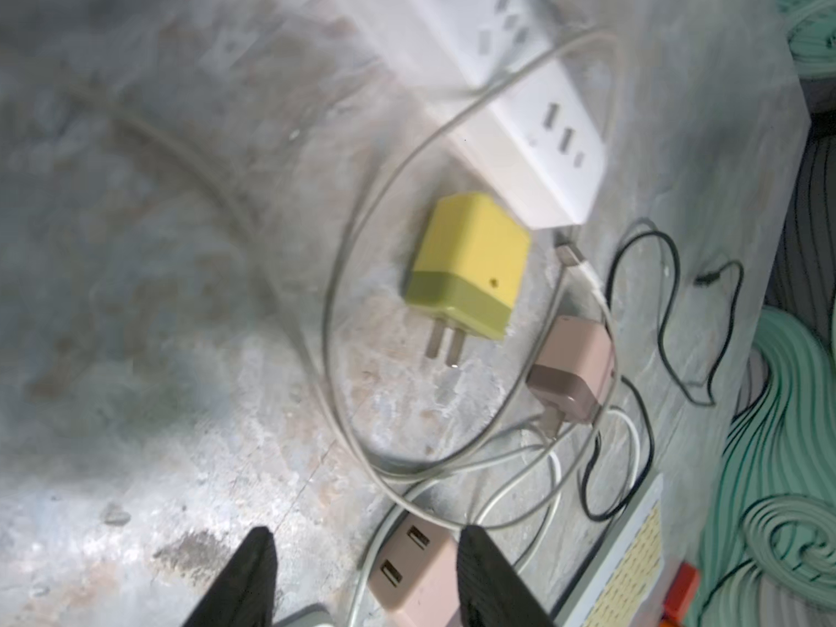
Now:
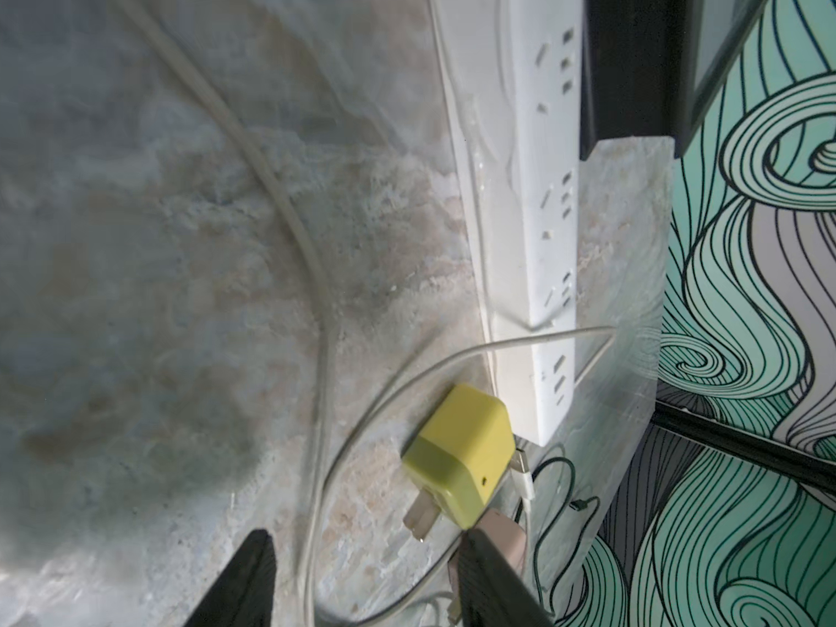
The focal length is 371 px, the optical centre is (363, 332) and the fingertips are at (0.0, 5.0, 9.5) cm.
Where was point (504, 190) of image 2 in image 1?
out of view
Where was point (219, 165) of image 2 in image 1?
[31, 103]
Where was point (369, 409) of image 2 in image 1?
[336, 266]
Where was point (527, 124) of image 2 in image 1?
out of view
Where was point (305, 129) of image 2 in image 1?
[91, 22]
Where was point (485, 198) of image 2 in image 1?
out of view
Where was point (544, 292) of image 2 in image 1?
[470, 38]
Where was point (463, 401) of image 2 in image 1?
[439, 214]
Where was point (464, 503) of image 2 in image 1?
[476, 313]
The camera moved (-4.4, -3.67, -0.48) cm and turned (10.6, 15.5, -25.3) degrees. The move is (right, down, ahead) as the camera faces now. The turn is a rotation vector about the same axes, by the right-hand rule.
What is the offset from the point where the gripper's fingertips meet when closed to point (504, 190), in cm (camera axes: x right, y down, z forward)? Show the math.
In image 1: out of view, so can't triangulate
Depth by eye ~ 13.0 cm
Right of the camera ~ 5.0 cm
Down from the camera ~ -4.7 cm
Offset = (right, down, depth) - fingertips = (5.0, -4.7, 13.0) - (0.0, 5.0, 9.5) = (5.0, -9.7, 3.5) cm
Between the fingers? no
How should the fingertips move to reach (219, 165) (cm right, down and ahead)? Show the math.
In image 1: (31, 103)
Lens distortion: small
Without the rotation = (31, 103) rotated by (-10.6, -15.5, 25.3) degrees = (20, -10)
Disparity in x = 20 - 219 = -199 px
Pixels from centre = 20 - 363 = -343 px
Depth = (focal length * move right - pixels from centre * move ahead) / disparity = (371 * (-4.4) - (-343) * (-0.48)) / (-199) = (-1632.4 - 164.64) / (-199) = -1797.04 / (-199) = 9.0 cm
Right of the camera ~ -3.5 cm
Down from the camera ~ -3.8 cm
Offset = (right, down, depth) - fingertips = (-3.5, -3.8, 9.0) - (0.0, 5.0, 9.5) = (-3.5, -8.8, -0.5) cm
Between the fingers? no
